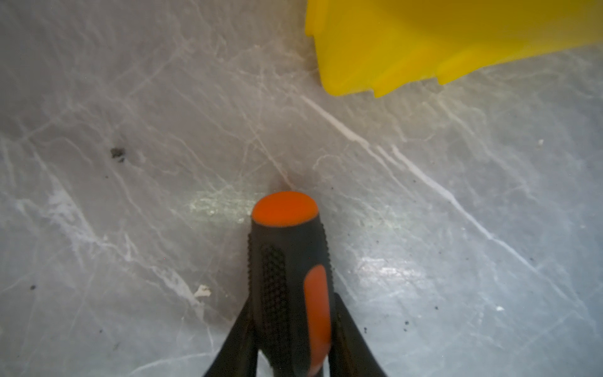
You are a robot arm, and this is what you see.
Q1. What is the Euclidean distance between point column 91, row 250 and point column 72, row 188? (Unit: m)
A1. About 0.028 meters apart.

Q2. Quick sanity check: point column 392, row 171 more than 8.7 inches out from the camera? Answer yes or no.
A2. no

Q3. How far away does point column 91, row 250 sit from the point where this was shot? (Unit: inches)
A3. Point column 91, row 250 sits about 3.9 inches away.

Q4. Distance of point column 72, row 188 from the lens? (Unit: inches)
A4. I'd say 3.7 inches.

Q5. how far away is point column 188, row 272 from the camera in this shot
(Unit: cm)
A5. About 10.0 centimeters.

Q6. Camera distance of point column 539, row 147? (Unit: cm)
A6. Roughly 9.0 centimeters.

